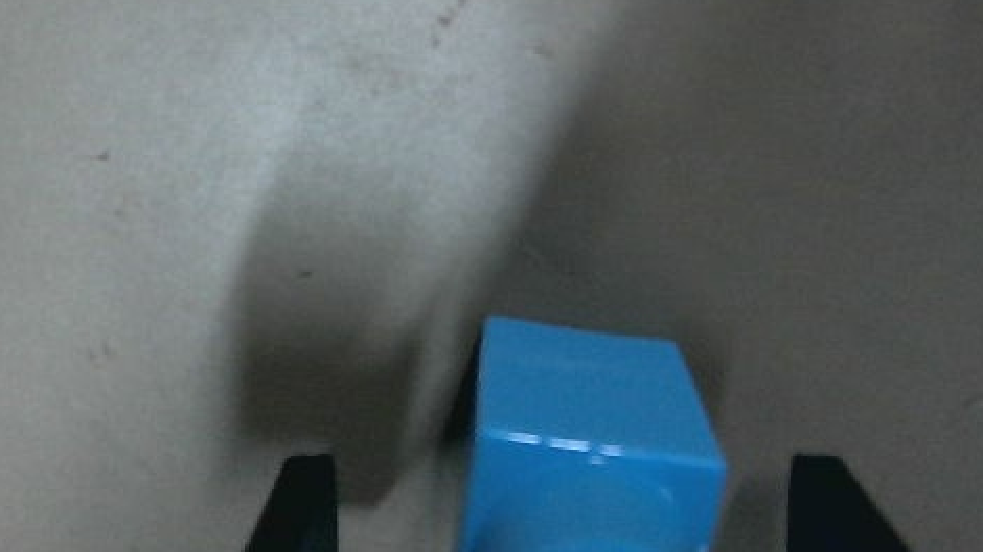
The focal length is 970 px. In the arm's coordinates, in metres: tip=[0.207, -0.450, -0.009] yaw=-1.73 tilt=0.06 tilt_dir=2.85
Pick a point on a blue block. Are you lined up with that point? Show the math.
Blue block: at (597, 481)
Spot straight below the gripper: (571, 486)
Gap right in the image ≈ 0.001 m
Gap up in the image ≈ 0.021 m
Image right, in the arm's axes = (cos(yaw), sin(yaw)) = (cos(-1.73), sin(-1.73)) = (-0.159, -0.987)
Image up, in the arm's axes = (-sin(yaw), cos(yaw)) = (0.987, -0.159)
Move = gap right × image right + gap up × image up = 0.001 × (-0.159, -0.987) + 0.021 × (0.987, -0.159) = (0.021, -0.004) m
New position = tip + move = (0.207, -0.450) + (0.021, -0.004) = (0.228, -0.454) m
Distance to move = √(0.021² + (-0.004)²) = 0.021 m
Lined up (within 0.02 m)? 0.021 ≥ 0.02, so no
